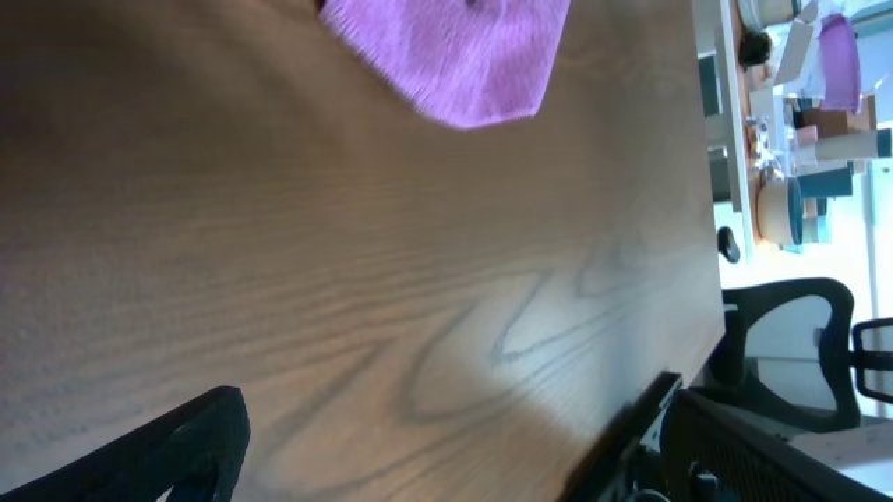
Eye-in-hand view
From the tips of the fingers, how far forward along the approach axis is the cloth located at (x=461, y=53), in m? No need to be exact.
0.28 m
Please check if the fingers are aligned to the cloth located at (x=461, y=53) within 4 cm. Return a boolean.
false
